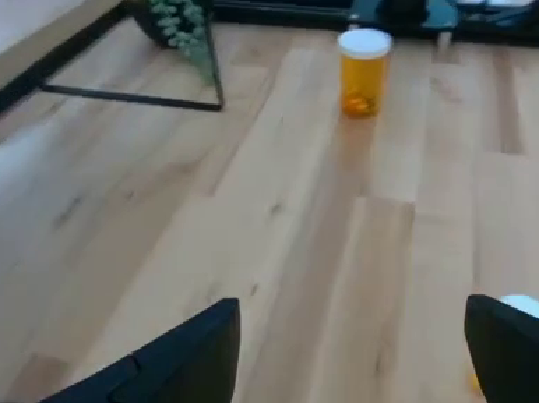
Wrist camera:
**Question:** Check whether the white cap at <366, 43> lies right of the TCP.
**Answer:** Yes

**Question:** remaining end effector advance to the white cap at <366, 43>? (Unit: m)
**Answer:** 0.329 metres

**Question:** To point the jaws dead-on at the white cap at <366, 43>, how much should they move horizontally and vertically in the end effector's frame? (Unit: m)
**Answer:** Right 0.037 metres and up 0.081 metres

